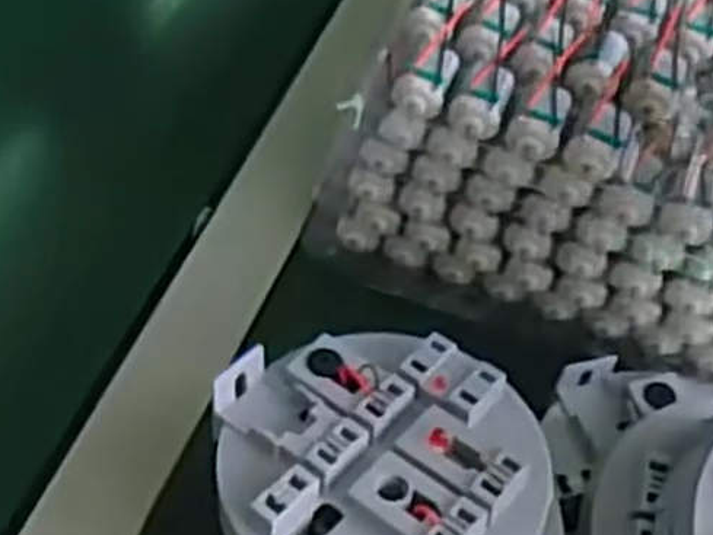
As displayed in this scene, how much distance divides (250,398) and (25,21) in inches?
38.99

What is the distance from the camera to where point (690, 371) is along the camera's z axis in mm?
450

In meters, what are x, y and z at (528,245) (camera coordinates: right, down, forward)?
(0.069, -0.009, 0.435)

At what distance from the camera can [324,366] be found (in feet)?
1.190

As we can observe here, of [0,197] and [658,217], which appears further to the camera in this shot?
[0,197]

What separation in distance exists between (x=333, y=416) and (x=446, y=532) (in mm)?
53

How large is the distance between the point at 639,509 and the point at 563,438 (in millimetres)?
49

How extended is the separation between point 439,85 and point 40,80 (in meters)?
0.941

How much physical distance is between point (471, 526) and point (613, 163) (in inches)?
5.64

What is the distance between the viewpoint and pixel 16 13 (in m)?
1.216

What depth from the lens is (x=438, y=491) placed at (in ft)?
1.074

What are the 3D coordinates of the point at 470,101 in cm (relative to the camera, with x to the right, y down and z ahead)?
(4.1, -6.0, 38.9)

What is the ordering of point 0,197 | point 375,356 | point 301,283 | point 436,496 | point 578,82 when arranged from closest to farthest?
point 436,496, point 375,356, point 578,82, point 301,283, point 0,197

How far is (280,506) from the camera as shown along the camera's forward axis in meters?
0.321

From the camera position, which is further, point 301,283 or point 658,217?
point 301,283

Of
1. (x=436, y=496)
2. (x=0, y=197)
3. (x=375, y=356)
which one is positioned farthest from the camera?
(x=0, y=197)

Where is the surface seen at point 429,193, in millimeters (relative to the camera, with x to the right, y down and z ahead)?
(29, -30, 434)

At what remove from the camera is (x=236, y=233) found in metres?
0.478

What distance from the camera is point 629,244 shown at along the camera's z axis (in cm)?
41.5

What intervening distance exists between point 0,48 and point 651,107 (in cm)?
94.7

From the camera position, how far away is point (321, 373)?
1.184 feet

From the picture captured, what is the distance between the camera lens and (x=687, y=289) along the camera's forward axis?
16.64 inches

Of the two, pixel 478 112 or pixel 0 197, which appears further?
pixel 0 197
